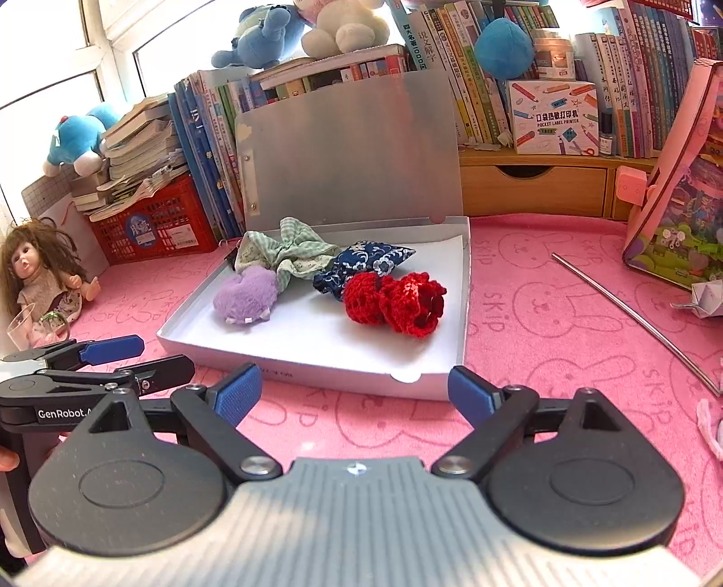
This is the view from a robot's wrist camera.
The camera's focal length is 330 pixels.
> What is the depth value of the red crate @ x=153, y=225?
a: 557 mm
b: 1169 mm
a: 557 mm
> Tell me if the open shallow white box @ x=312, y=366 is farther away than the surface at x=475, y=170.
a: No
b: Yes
a: No
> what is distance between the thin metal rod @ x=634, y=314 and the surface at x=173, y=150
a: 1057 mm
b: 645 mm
b: 645 mm
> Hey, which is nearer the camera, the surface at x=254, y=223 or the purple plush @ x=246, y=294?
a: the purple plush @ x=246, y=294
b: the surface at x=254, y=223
a: the purple plush @ x=246, y=294
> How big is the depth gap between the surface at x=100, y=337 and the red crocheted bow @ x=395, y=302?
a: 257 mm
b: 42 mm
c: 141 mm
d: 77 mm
c: 141 mm
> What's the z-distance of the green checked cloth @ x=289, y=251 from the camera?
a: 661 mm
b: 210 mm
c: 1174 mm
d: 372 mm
d: 372 mm
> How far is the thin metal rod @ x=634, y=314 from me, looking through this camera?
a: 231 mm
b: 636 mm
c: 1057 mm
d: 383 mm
a: 231 mm
